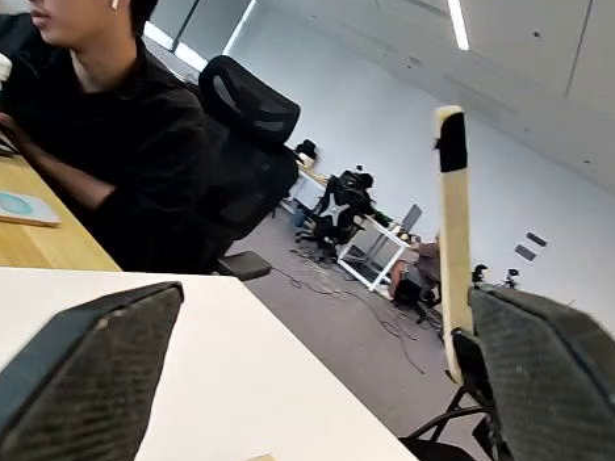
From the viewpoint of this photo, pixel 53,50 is 85.0 cm away.
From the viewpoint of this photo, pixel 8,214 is 54.2 cm away.
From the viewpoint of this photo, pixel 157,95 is 84.3 cm away.
